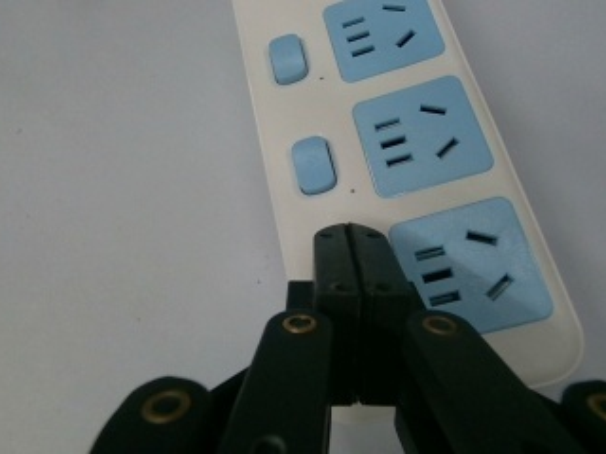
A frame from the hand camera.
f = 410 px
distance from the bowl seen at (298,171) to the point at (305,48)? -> This photo doesn't show any bowl.
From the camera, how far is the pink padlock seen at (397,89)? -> This image doesn't seem to have a pink padlock in it.
Length of the straight line joining the point at (383,152) and the point at (186,263)? -> Estimated: 0.085m.
